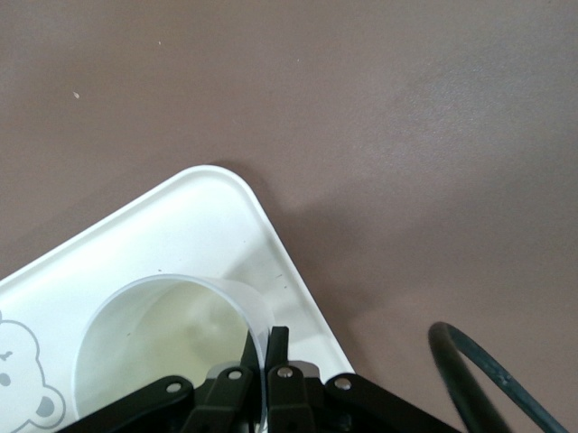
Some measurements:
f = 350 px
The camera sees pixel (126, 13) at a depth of 222mm.
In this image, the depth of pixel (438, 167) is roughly 211mm.
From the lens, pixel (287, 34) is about 214mm away.
